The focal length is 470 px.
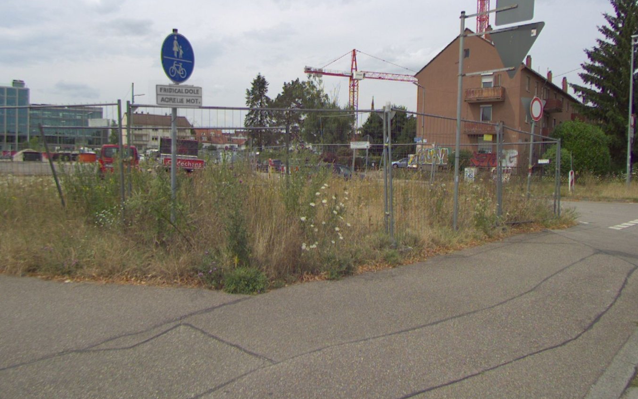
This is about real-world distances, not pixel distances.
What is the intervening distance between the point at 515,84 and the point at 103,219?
41080 mm

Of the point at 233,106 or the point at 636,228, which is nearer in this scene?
the point at 233,106

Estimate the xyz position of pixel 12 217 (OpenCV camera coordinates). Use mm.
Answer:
(-4263, 242, 6290)

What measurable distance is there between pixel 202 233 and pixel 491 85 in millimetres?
39902

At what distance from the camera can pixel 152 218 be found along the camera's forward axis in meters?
5.51

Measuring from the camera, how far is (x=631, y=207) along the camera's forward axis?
697 inches

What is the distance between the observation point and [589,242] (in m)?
8.35

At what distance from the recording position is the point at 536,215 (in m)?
10.1

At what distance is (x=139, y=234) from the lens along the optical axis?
5699 mm

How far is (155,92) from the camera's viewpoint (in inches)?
217

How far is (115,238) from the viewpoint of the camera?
553cm

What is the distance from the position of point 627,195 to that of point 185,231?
21.5 meters

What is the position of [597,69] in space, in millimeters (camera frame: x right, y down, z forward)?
(27366, -12394, 47562)

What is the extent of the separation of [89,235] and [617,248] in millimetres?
7865

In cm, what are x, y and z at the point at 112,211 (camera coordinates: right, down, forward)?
(-281, 16, 622)

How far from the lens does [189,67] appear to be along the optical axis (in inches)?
237

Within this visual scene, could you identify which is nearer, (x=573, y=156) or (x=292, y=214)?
(x=292, y=214)

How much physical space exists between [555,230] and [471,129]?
3456cm

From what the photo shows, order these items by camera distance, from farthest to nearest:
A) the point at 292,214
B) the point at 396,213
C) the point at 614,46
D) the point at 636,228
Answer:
the point at 614,46 > the point at 636,228 > the point at 396,213 > the point at 292,214

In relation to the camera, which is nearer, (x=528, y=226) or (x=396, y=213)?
(x=396, y=213)

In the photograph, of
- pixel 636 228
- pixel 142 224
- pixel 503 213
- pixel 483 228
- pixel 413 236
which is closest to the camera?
pixel 142 224

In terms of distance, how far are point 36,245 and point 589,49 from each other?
52849 millimetres

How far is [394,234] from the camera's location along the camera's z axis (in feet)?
21.1
